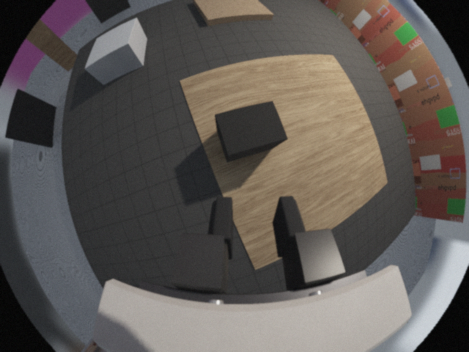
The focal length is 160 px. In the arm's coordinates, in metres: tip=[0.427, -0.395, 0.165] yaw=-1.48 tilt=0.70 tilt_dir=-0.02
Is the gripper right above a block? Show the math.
Block: pixel (249, 130)
Spot straight below the gripper: (235, 192)
Offset right in the picture: about 0.011 m
Offset up in the picture: about 0.076 m
Picture right, in the arm's axes = (cos(yaw), sin(yaw)) = (cos(-1.48), sin(-1.48)) = (0.091, -0.996)
Picture up, in the arm's axes = (-sin(yaw), cos(yaw)) = (0.996, 0.091)
Move = offset right * picture right + offset up * picture up = 0.011 * (0.091, -0.996) + 0.076 * (0.996, 0.091) = (0.077, -0.004) m
New position = tip + move = (0.427, -0.395) + (0.077, -0.004) = (0.504, -0.399) m
Distance to move = sqrt(0.077^2 + (-0.004)^2) = 0.077 m
Lined up (within 0.02 m)? 0.077 >= 0.02, so no
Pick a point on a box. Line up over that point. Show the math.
Box: pixel (119, 54)
Spot straight below the gripper: (235, 192)
Offset right in the picture: about -0.223 m
Offset up in the picture: about 0.255 m
Picture right, in the arm's axes = (cos(yaw), sin(yaw)) = (cos(-1.48), sin(-1.48)) = (0.091, -0.996)
Picture up, in the arm's axes = (-sin(yaw), cos(yaw)) = (0.996, 0.091)
Move = offset right * picture right + offset up * picture up = -0.223 * (0.091, -0.996) + 0.255 * (0.996, 0.091) = (0.234, 0.245) m
New position = tip + move = (0.427, -0.395) + (0.234, 0.245) = (0.661, -0.150) m
Distance to move = sqrt(0.234^2 + 0.245^2) = 0.339 m
Lined up before moving (within 0.02 m)? 0.339 >= 0.02, so no
